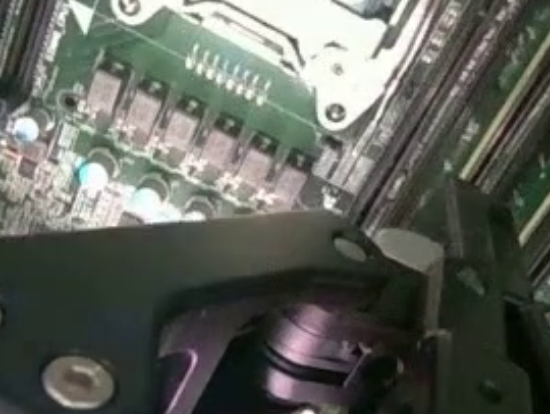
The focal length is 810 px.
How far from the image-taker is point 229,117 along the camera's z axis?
0.712ft

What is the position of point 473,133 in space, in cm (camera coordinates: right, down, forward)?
(5.1, -1.9, 20.5)

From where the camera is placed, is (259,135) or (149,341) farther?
(259,135)

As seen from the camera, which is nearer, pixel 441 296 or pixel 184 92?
pixel 441 296

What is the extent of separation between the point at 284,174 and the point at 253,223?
0.10 meters

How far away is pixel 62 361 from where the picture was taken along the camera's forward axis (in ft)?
0.25

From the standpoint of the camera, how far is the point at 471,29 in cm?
19.4

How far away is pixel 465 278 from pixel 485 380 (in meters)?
0.03

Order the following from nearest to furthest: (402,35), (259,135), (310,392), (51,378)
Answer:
1. (51,378)
2. (310,392)
3. (402,35)
4. (259,135)

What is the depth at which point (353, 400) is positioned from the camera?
4.40 inches

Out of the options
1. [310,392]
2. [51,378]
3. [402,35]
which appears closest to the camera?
[51,378]

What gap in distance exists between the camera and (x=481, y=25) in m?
0.19

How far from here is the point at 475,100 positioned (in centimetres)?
20.1

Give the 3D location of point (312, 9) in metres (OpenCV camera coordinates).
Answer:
(0.009, -0.046, 0.194)

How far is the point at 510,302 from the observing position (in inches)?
5.02

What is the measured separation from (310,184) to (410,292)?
10.0cm

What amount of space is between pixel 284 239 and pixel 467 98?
0.11 meters

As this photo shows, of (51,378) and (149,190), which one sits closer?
(51,378)

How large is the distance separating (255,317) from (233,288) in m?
0.01

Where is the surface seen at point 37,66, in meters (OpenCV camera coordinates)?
(-0.059, -0.035, 0.221)

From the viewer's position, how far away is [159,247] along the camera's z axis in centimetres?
9.8

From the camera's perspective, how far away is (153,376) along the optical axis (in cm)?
7.9

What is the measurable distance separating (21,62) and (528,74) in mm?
125
